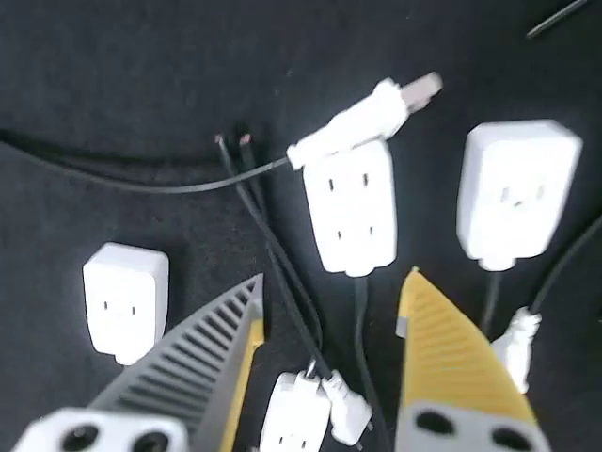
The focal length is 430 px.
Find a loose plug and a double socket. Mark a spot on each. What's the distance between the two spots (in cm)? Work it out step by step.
Loose plug: at (362, 117), depth ≈ 13.7 cm
Double socket: at (350, 212), depth ≈ 15.1 cm
Offset across the image ≈ 3.0 cm
Depth offset = 15.1 − 13.7 = 1.4 cm
Straight-line distance = √(offset across the image² + depth offset²) = √(3.0² + 1.4²) = 3.3 cm
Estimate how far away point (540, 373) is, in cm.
21.4
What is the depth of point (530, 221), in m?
0.150
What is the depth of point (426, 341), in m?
0.100
